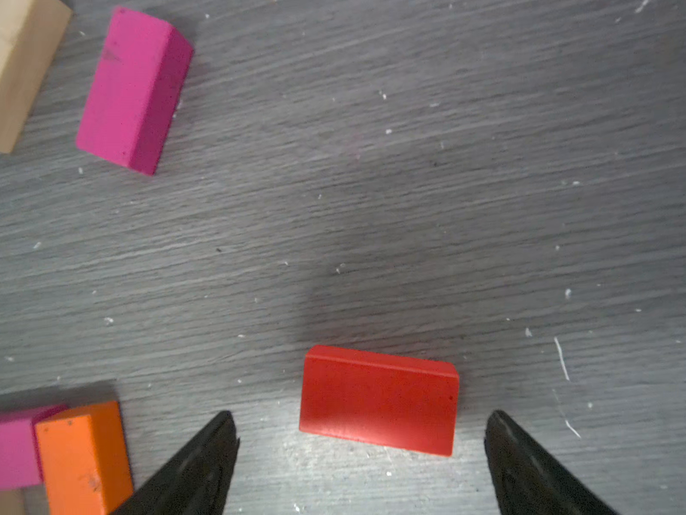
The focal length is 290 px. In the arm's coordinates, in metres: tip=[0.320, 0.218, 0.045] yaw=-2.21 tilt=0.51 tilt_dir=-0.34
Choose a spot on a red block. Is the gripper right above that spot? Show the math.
Red block: at (382, 399)
Where the gripper would land: (374, 402)
Error right in the picture ≈ 0.003 m
Error up in the picture ≈ 0.001 m
Picture right, in the arm's axes = (cos(yaw), sin(yaw)) = (cos(-2.21), sin(-2.21)) = (-0.597, -0.803)
Picture up, in the arm's axes = (-sin(yaw), cos(yaw)) = (0.803, -0.597)
Move = error right · picture right + error up · picture up = 0.003 · (-0.597, -0.803) + 0.001 · (0.803, -0.597) = (-0.001, -0.003) m
Target = tip + move = (0.320, 0.218) + (-0.001, -0.003) = (0.319, 0.215) m
Distance to move = √((-0.001)² + (-0.003)²) = 0.003 m
Lined up (within 0.02 m)? 0.003 < 0.02, so yes
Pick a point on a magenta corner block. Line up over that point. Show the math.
Magenta corner block: at (148, 52)
Where the gripper would land: (374, 402)
Error right in the picture ≈ -0.095 m
Error up in the picture ≈ 0.131 m
Picture right, in the arm's axes = (cos(yaw), sin(yaw)) = (cos(-2.21), sin(-2.21)) = (-0.597, -0.803)
Picture up, in the arm's axes = (-sin(yaw), cos(yaw)) = (0.803, -0.597)
Move = error right · picture right + error up · picture up = -0.095 · (-0.597, -0.803) + 0.131 · (0.803, -0.597) = (0.162, -0.002) m
Target = tip + move = (0.320, 0.218) + (0.162, -0.002) = (0.482, 0.216) m
Distance to move = √(0.162² + (-0.002)²) = 0.162 m
Lined up to begin with (within 0.02 m)? 0.162 ≥ 0.02, so no
